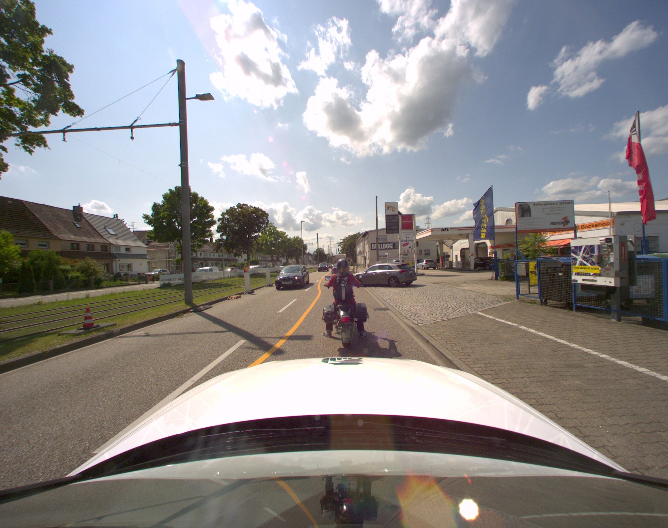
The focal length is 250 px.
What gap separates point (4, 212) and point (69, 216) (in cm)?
734

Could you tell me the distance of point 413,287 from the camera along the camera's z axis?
13.4m

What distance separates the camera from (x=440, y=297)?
946cm

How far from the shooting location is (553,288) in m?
6.90

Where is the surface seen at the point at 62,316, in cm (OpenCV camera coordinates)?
(-1022, 196, 924)

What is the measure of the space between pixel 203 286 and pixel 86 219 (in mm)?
29955

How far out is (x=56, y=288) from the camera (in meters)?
20.5

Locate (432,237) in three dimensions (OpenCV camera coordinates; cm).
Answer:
(1244, -324, 3305)

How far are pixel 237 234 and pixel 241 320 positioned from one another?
1361 inches

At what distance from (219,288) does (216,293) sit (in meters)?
4.14

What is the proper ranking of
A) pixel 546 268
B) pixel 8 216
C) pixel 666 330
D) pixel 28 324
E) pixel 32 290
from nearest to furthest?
1. pixel 666 330
2. pixel 546 268
3. pixel 28 324
4. pixel 32 290
5. pixel 8 216

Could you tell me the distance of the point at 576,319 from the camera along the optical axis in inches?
210

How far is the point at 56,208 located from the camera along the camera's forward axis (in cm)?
3354

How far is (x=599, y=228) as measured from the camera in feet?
70.7

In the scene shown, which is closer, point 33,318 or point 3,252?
point 33,318

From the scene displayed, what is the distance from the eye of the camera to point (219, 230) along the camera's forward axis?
40092mm

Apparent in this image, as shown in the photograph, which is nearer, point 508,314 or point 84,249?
point 508,314

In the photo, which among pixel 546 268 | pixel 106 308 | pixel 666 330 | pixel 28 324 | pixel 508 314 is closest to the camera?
pixel 666 330

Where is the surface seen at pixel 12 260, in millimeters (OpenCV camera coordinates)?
(-27800, -208, 21322)

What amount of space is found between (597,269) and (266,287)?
54.3 ft

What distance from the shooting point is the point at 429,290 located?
11.7 m

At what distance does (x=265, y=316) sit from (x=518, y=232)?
855cm

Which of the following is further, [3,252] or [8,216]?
[8,216]
